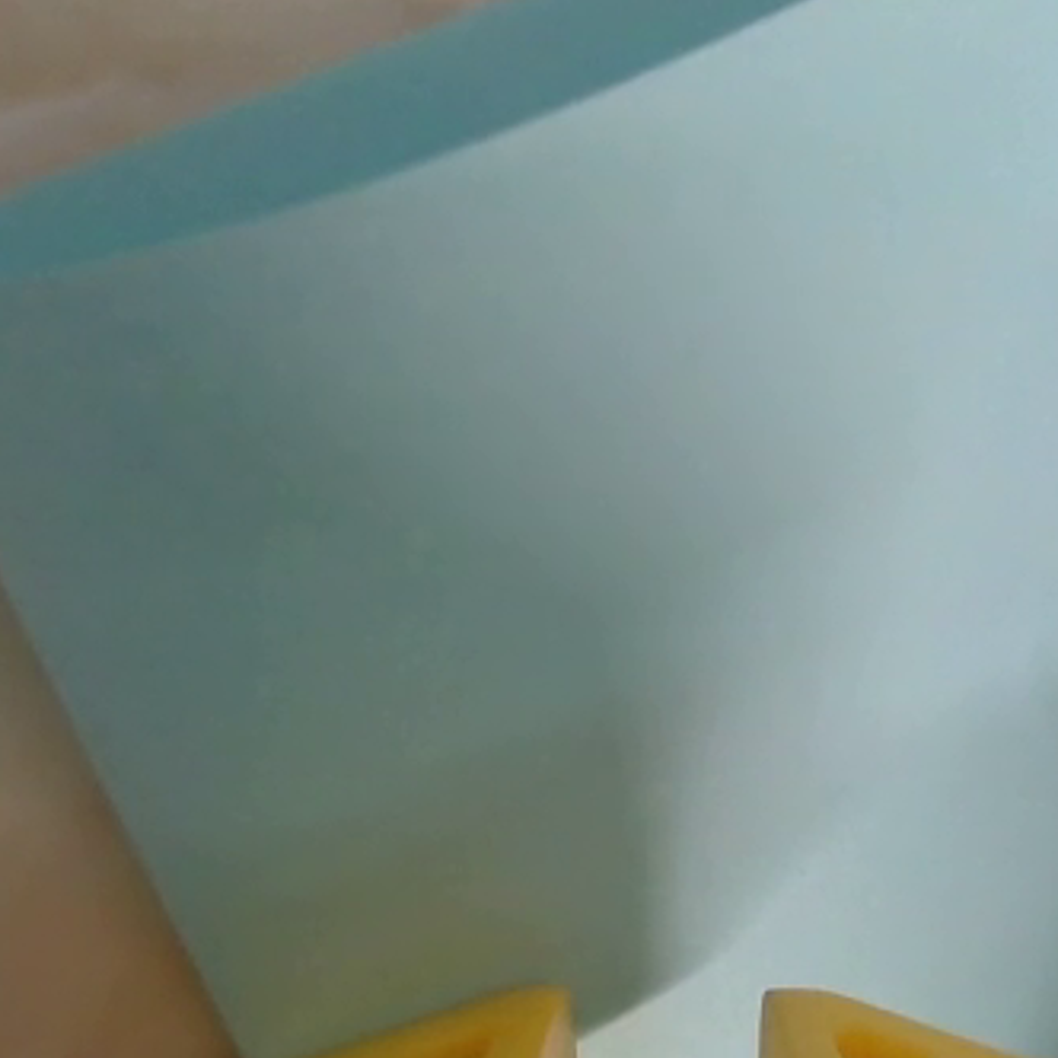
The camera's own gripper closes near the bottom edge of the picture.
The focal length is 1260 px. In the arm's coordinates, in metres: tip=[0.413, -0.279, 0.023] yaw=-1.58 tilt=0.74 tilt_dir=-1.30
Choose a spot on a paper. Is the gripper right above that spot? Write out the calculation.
Paper: at (556, 514)
Going straight down, the gripper lands at: (602, 1003)
Offset right in the image ≈ -0.003 m
Offset up in the image ≈ 0.040 m
Image right, in the arm's axes = (cos(yaw), sin(yaw)) = (cos(-1.58), sin(-1.58)) = (-0.009, -1.000)
Image up, in the arm's axes = (-sin(yaw), cos(yaw)) = (1.000, -0.009)
Move = offset right × image right + offset up × image up = -0.003 × (-0.009, -1.000) + 0.040 × (1.000, -0.009) = (0.040, 0.003) m
New position = tip + move = (0.413, -0.279) + (0.040, 0.003) = (0.453, -0.276) m
Length of the move = √(0.040² + 0.003²) = 0.040 m
Lined up (within 0.02 m)? 0.040 ≥ 0.02, so no
